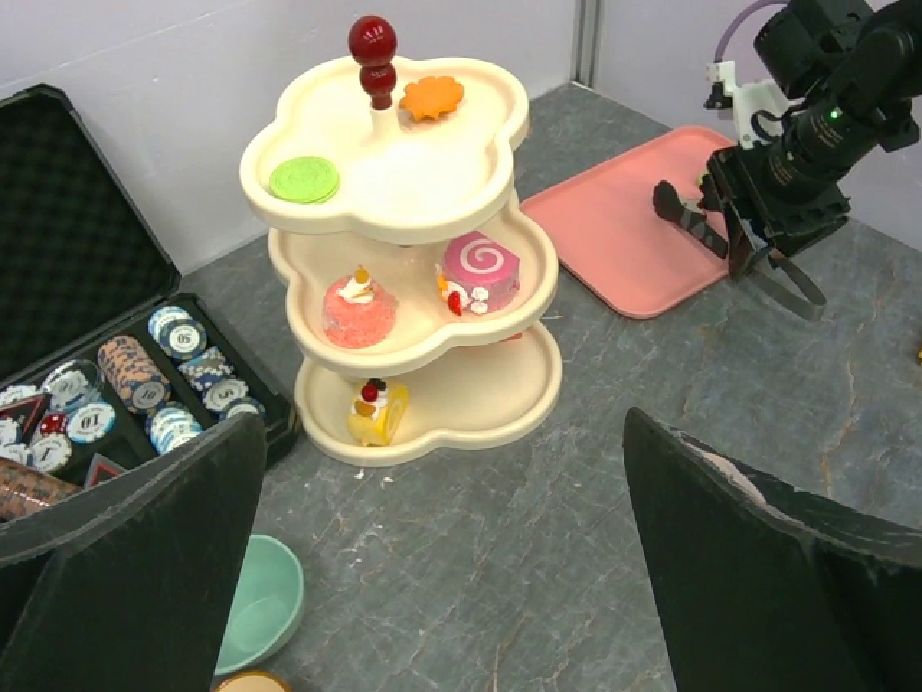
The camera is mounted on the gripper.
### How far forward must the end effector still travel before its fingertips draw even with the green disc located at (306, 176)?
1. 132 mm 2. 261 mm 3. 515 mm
2

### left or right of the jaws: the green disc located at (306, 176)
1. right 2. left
2

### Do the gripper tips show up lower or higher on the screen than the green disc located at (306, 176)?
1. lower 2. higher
1

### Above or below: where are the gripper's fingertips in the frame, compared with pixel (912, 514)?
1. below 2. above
2

